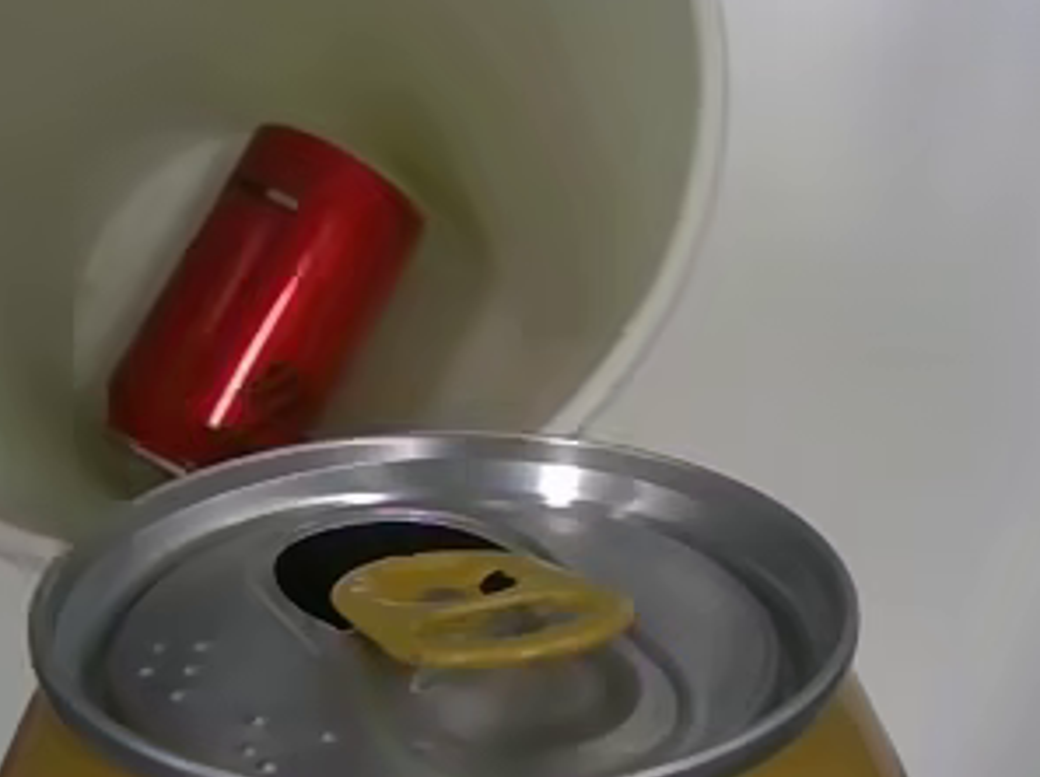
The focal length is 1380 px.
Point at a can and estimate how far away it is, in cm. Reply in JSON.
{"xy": [253, 330], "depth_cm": 42.5}
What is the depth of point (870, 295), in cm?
52.2
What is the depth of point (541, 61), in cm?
37.2
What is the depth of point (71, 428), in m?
0.438
